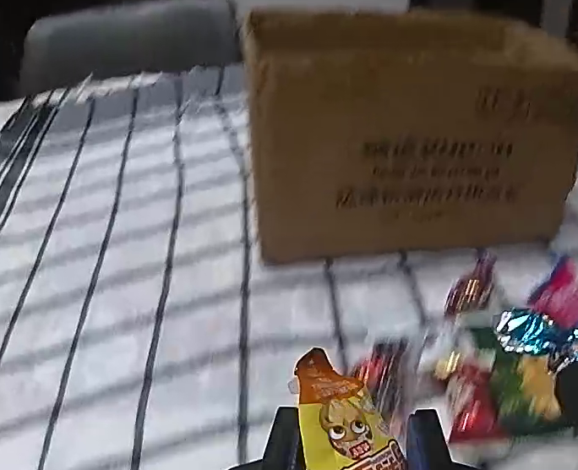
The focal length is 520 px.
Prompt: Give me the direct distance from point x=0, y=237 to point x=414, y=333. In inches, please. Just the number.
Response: 14.4

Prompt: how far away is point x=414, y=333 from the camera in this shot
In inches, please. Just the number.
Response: 12.3

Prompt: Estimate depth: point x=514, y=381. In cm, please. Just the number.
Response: 26.5

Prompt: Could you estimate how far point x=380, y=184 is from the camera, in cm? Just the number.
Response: 33.3

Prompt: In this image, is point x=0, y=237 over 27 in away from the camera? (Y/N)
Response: N.

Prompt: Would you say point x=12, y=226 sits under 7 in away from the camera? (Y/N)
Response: N.

